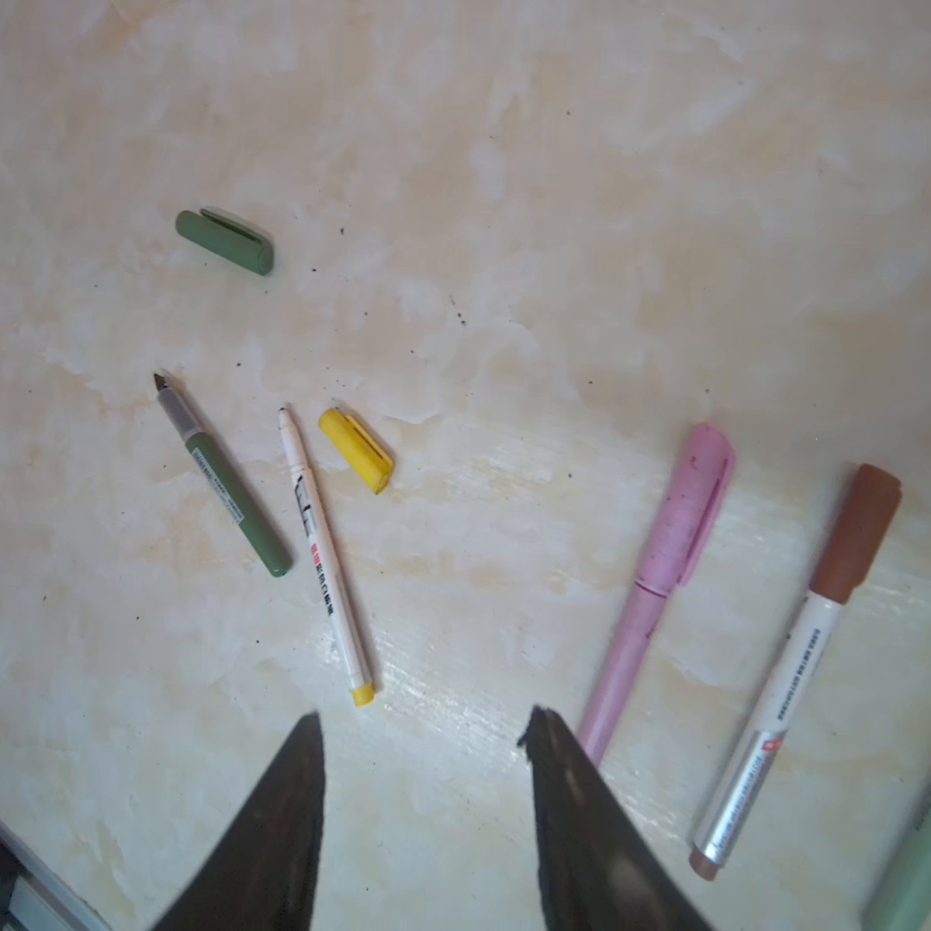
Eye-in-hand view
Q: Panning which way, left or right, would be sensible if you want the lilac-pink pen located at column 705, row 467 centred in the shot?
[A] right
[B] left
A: A
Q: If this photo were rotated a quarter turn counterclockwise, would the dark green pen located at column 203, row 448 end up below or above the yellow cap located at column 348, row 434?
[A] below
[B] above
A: A
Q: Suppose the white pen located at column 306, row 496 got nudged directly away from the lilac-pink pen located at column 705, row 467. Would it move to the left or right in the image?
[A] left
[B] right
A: A
